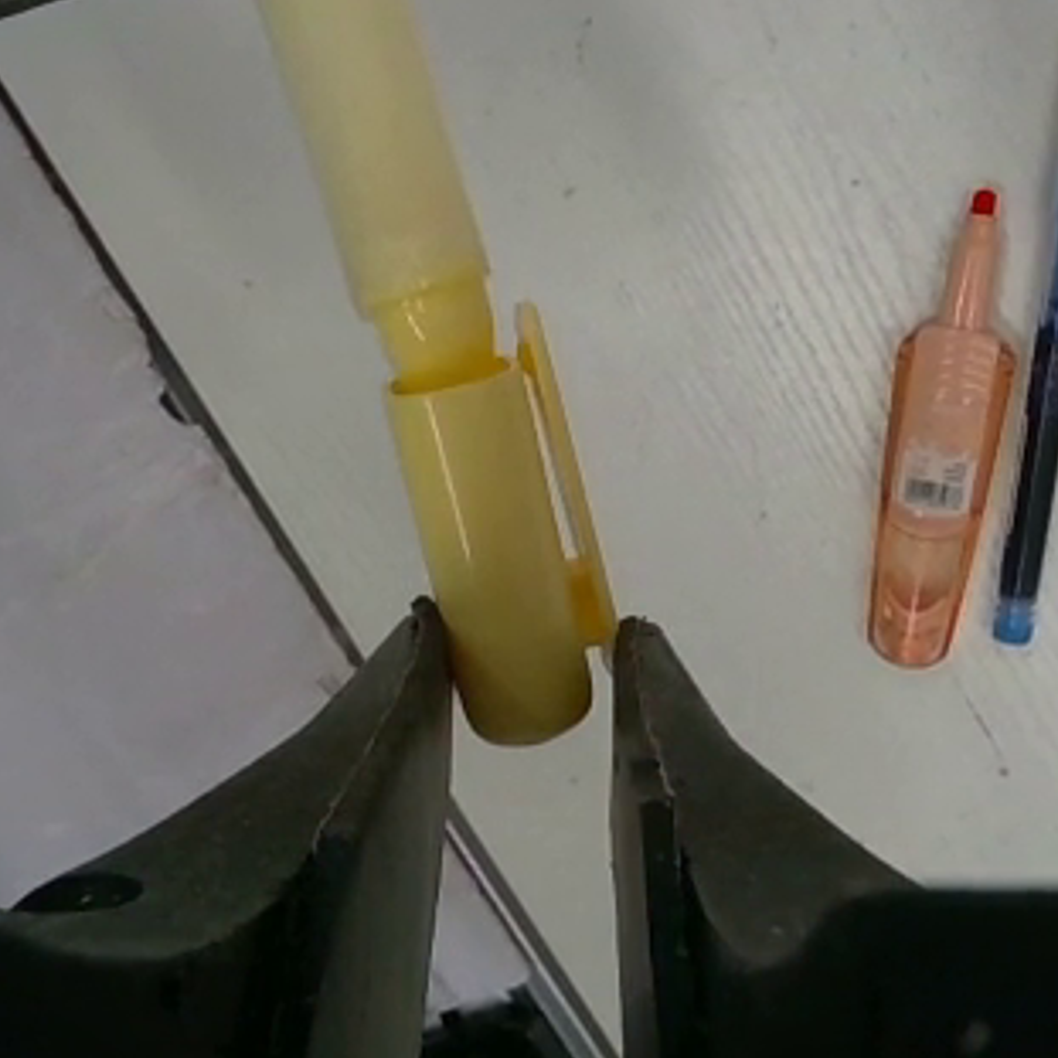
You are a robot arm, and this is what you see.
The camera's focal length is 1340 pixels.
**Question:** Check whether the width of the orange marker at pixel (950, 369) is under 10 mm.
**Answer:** No

